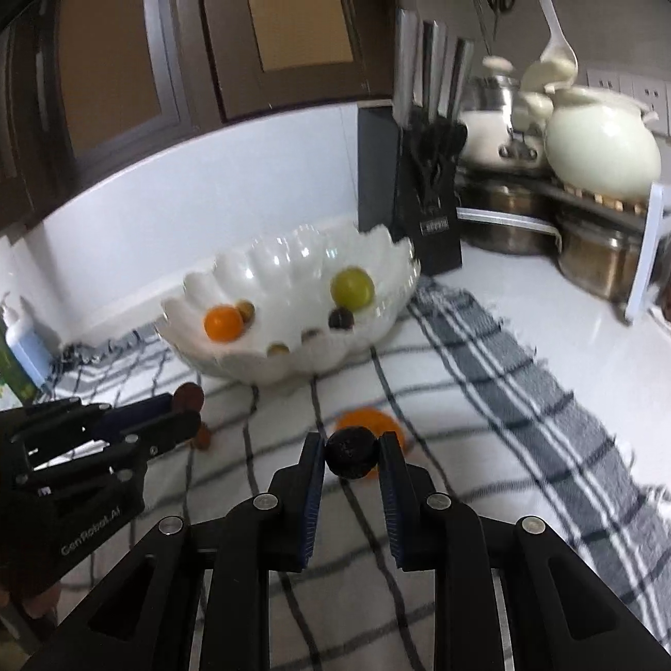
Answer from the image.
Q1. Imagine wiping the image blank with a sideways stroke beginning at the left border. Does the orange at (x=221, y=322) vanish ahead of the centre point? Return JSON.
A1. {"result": "yes"}

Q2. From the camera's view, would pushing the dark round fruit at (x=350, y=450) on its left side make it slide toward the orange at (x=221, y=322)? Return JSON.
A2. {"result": "no"}

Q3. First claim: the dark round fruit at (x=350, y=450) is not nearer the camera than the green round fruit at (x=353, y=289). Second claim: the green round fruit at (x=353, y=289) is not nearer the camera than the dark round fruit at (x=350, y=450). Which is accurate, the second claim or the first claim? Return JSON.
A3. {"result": "the second claim"}

